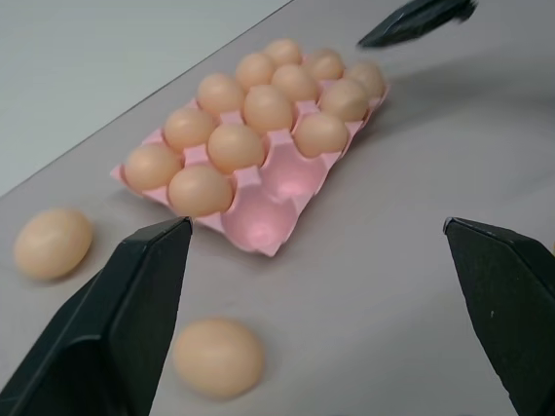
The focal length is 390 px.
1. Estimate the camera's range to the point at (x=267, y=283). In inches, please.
~9.7 in
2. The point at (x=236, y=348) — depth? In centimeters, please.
~19.0 cm
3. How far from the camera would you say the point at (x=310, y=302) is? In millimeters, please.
~236 mm
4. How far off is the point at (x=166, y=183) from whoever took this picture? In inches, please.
~10.3 in
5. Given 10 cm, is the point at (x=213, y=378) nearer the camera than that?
no
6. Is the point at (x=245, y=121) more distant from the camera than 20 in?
no
